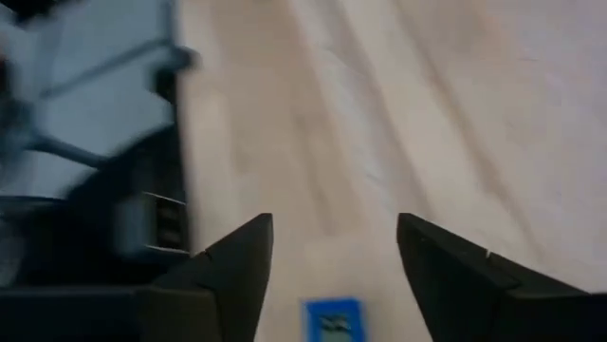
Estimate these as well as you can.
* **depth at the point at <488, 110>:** 21.4 cm
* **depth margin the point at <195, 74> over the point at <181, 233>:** 6.8 cm
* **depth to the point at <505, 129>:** 20.6 cm
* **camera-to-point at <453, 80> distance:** 23.0 cm
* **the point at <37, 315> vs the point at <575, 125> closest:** the point at <37, 315>
